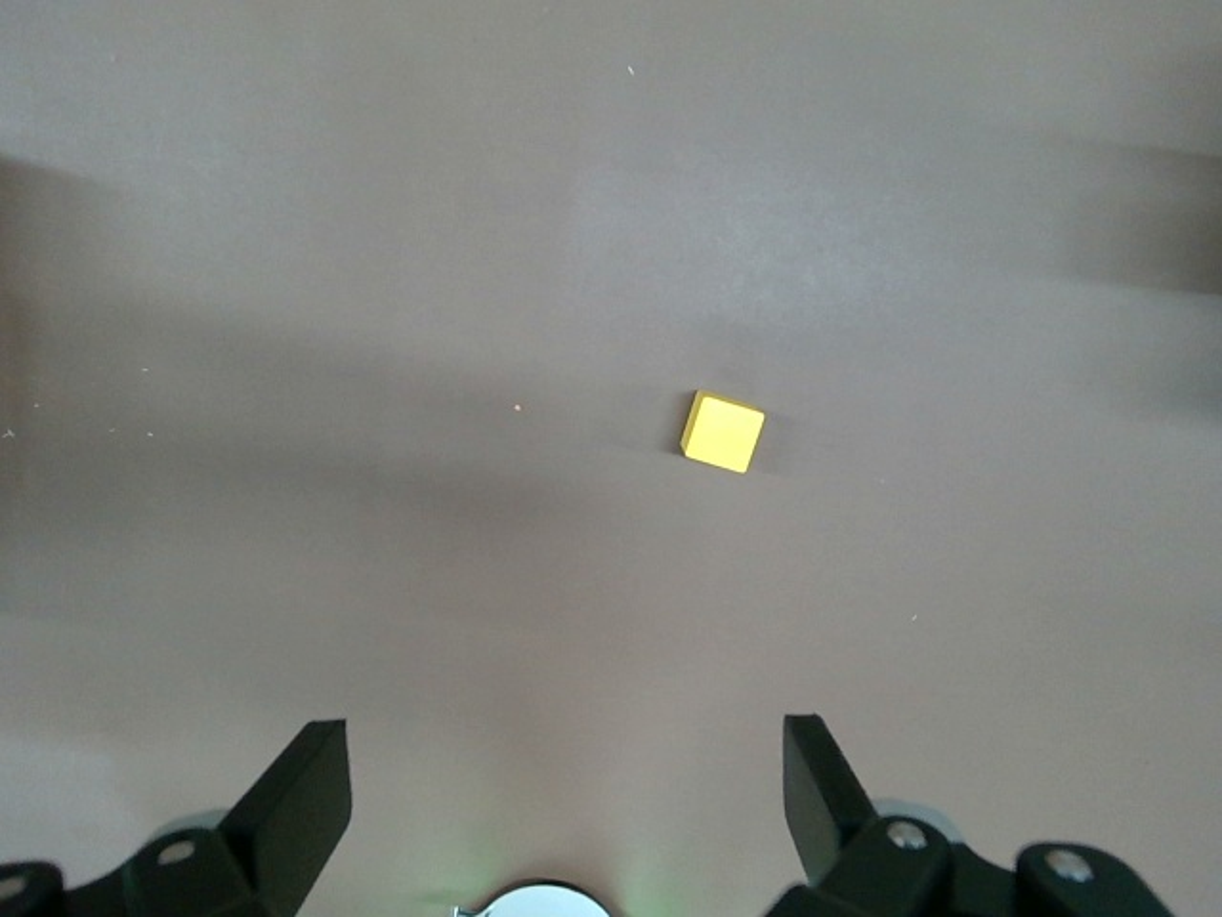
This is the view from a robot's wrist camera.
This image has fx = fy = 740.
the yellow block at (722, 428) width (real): 5.4 cm
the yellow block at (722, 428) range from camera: 56.6 cm
